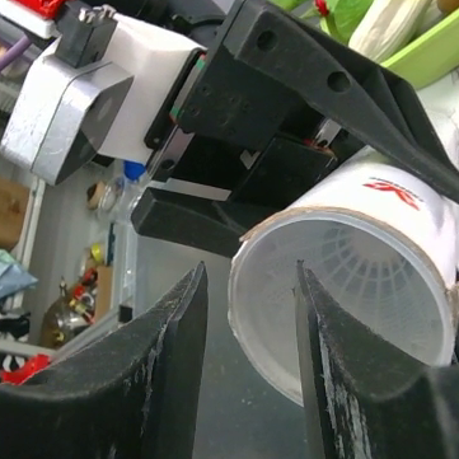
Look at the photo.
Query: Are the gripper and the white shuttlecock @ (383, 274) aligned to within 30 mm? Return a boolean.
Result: False
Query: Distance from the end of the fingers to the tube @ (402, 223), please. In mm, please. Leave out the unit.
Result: 47
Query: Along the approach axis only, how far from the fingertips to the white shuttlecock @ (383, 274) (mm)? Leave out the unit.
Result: 26
